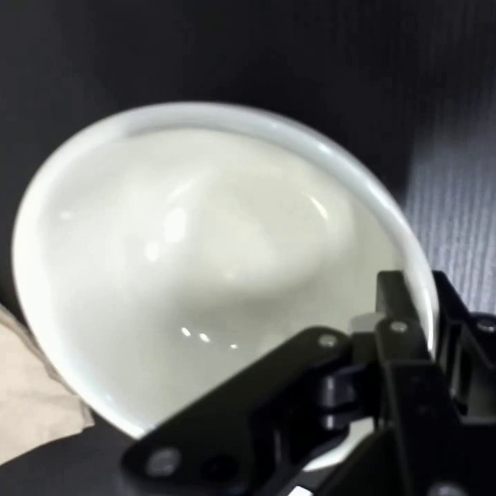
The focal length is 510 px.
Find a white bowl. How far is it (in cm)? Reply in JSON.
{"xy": [212, 229], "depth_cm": 19.2}
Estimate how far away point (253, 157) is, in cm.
17.5
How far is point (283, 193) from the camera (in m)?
0.186
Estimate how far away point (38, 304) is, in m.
0.154
